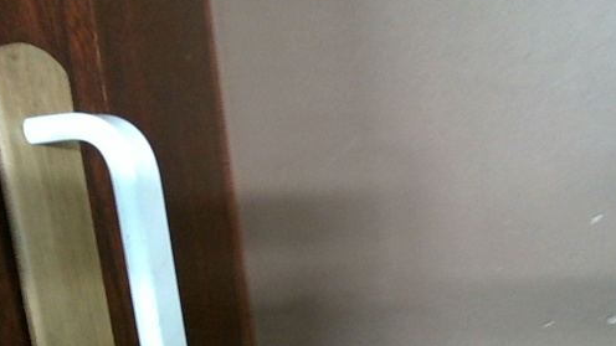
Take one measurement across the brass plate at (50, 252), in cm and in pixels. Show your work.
Actual size ≈ 2.6 cm
Edge pixels: (11, 230), (91, 215)
Size in the image = √((91 − 11)² + (230 − 215)²) = 81 px
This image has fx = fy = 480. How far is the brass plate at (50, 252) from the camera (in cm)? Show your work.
Depth = focal length × actual size / size in the image = 480 × 2.6 / 81 = 15.4 cm
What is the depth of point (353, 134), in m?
0.266
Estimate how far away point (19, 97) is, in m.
0.137
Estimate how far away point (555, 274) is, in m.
0.252
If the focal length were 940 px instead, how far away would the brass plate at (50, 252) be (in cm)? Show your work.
Depth = focal length × actual size / size in the image = 940 × 2.6 / 81 = 30.2 cm
